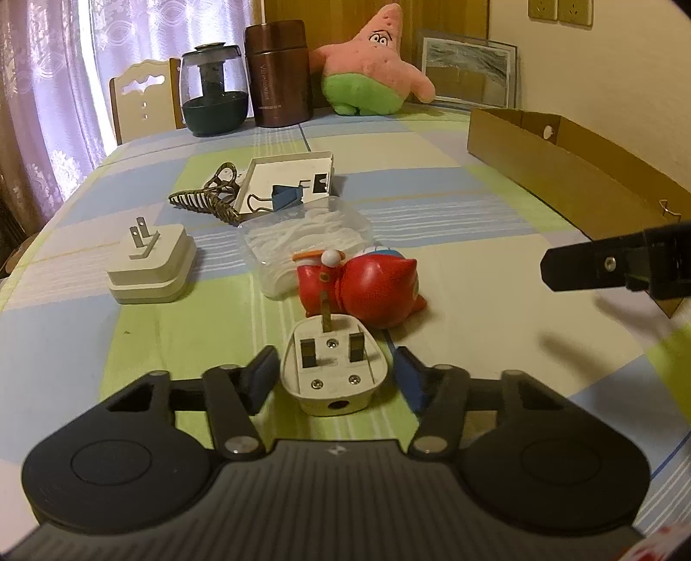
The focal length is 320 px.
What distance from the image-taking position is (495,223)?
0.260 m

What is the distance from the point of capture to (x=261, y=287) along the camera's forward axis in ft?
0.667

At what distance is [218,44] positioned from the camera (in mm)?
418

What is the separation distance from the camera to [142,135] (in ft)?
3.392

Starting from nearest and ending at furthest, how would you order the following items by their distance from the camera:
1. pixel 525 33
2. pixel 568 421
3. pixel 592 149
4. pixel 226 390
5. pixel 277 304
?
pixel 568 421 < pixel 226 390 < pixel 277 304 < pixel 592 149 < pixel 525 33

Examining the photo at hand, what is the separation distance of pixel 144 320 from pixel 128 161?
1.340ft

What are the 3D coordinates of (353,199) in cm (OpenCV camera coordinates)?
(1.6, -7.0, 29.6)

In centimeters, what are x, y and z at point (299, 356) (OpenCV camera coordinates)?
(-1.7, 3.8, 14.5)

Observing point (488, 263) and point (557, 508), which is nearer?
point (557, 508)

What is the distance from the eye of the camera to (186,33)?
3.290 feet

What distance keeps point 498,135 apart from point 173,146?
0.495 metres

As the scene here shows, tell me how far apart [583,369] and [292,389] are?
0.165 m

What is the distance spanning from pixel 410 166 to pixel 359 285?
246 mm

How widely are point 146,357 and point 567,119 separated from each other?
61.7 centimetres

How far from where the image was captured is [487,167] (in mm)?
357

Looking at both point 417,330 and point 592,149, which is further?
point 592,149

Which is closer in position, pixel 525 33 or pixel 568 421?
pixel 568 421

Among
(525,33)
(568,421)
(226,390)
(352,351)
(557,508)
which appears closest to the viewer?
(557,508)

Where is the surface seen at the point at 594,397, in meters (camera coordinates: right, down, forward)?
(0.145, 0.070, 0.128)

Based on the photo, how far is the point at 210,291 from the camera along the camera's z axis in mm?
209

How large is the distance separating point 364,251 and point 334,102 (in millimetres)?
425

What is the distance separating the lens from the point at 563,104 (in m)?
0.422

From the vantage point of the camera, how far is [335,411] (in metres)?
0.139
